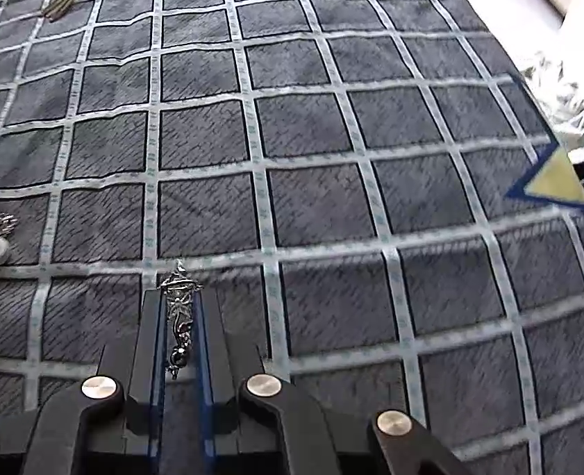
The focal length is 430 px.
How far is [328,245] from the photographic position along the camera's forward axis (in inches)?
6.06

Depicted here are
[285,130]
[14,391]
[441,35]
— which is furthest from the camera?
[441,35]

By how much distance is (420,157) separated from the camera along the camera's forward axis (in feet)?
0.570

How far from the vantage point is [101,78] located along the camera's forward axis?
0.191 metres

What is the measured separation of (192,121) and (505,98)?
0.521 ft

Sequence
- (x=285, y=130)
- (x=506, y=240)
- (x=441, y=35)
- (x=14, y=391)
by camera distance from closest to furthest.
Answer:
(x=14, y=391) < (x=506, y=240) < (x=285, y=130) < (x=441, y=35)

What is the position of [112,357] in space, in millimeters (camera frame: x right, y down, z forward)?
(-37, 26, 83)

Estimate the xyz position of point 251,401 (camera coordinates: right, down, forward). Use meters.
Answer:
(-0.006, 0.030, 0.074)

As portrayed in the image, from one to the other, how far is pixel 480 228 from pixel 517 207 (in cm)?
2.2

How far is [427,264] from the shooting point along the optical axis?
0.152 meters

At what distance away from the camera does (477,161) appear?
6.84 inches

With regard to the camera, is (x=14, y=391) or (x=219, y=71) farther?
(x=219, y=71)

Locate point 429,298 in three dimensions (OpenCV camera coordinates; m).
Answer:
(0.050, 0.022, 0.146)

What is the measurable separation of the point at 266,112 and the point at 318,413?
0.458ft

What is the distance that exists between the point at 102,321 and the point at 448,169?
148 millimetres

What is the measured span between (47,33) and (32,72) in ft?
0.131

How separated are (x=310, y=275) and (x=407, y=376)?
4.9 centimetres

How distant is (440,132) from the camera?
18.0 centimetres

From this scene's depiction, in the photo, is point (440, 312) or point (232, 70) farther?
point (232, 70)

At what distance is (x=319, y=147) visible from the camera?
0.569 feet

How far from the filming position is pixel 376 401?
0.130 m

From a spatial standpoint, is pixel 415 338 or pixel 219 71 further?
pixel 219 71

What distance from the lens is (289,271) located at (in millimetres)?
148
